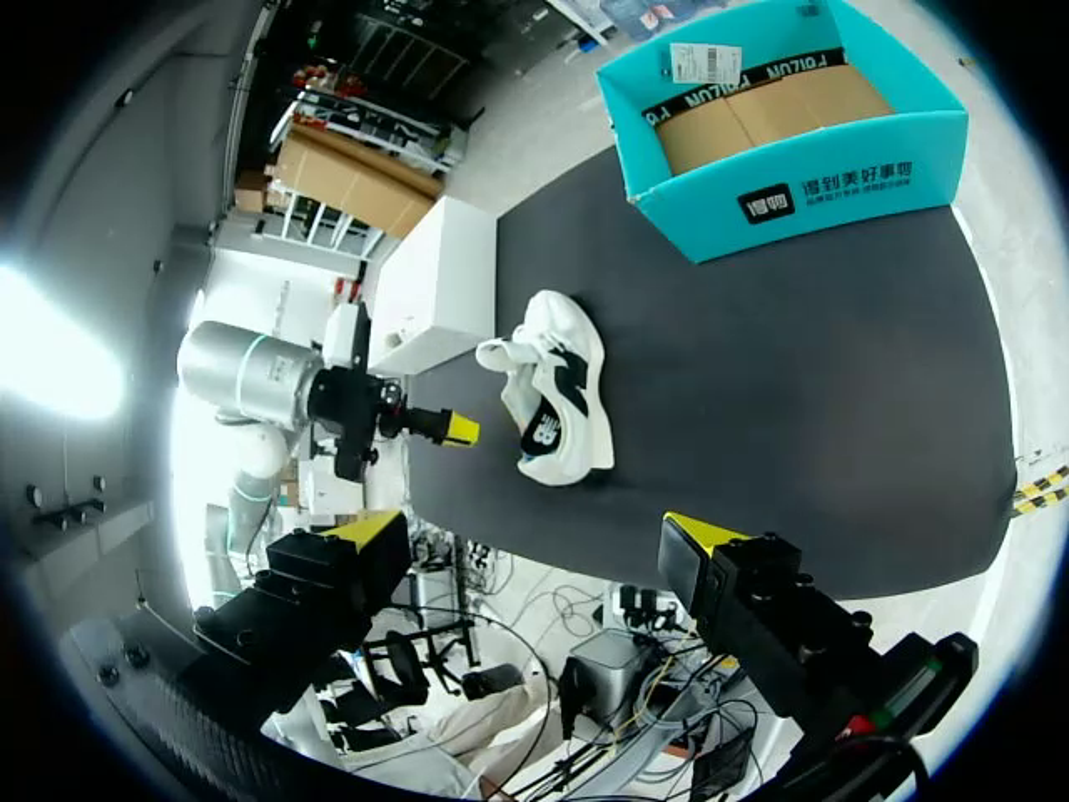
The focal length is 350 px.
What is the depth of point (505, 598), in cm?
168.9
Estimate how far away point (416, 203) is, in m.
3.03
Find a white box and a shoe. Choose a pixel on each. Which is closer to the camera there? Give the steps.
White box: at (431, 316), depth ≈ 59.2 cm
Shoe: at (552, 360), depth ≈ 44.6 cm
Compare the depths: 44.6 < 59.2
Closer: shoe
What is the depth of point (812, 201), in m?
0.23
